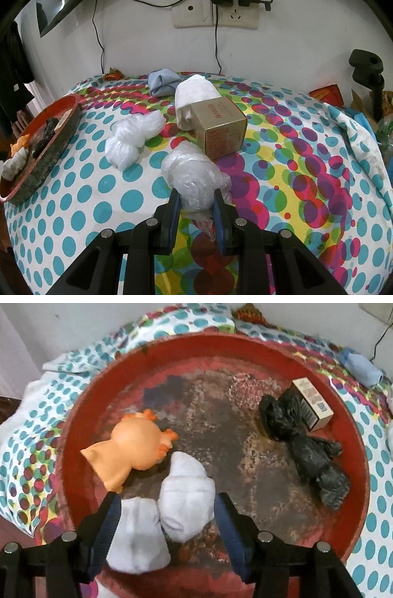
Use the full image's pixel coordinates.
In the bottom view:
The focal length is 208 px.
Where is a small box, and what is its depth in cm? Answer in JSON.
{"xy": [312, 404], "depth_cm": 19.4}
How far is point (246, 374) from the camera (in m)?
0.261
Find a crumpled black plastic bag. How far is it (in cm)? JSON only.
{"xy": [306, 450], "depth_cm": 17.0}
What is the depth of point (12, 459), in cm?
35.1
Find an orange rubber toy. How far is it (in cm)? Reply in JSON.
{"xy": [133, 448], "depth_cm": 17.2}
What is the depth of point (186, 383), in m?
0.259
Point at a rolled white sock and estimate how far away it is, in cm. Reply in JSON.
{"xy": [185, 495], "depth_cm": 14.9}
